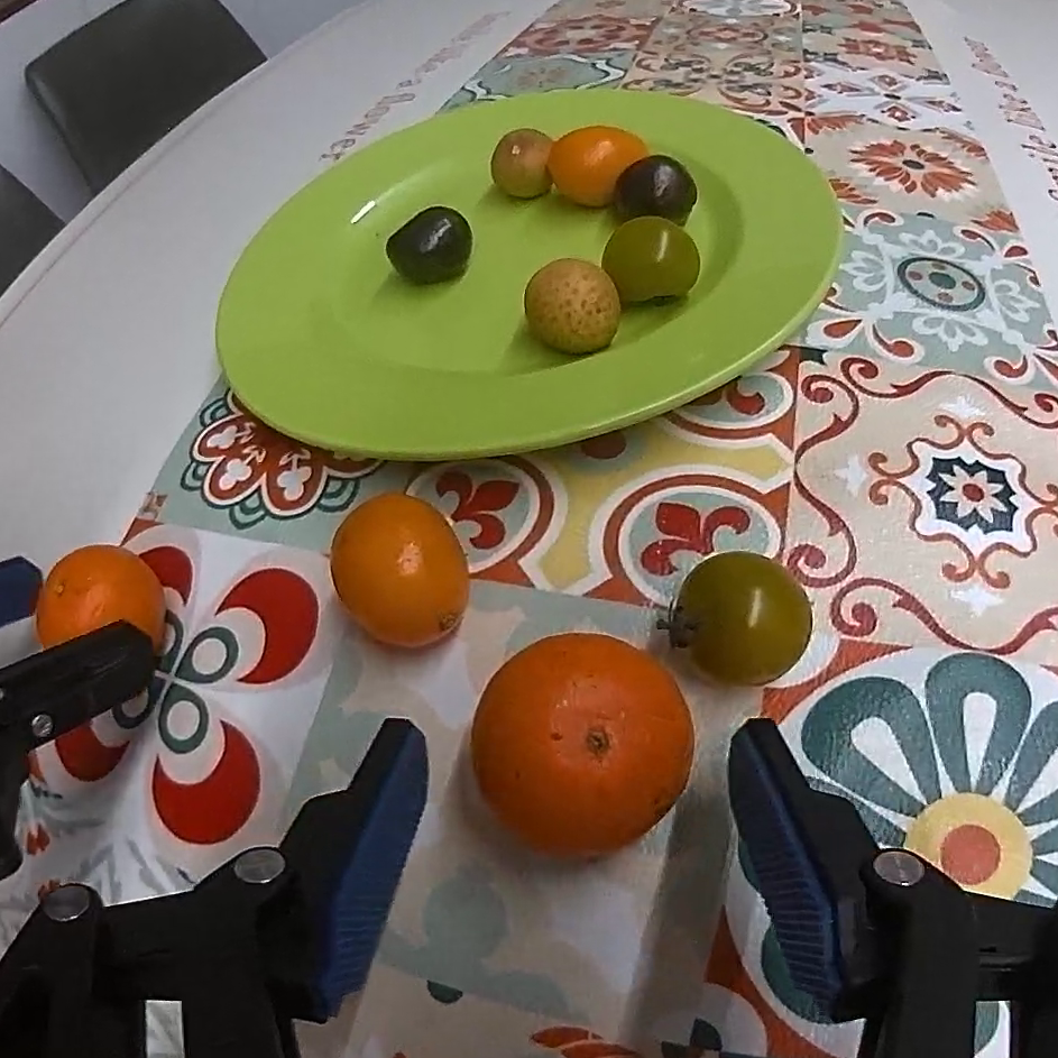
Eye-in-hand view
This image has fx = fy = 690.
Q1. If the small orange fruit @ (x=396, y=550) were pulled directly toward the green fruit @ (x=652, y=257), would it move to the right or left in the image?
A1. Right

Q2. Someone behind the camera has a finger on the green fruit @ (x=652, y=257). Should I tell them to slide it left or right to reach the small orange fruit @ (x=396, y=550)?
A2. Left

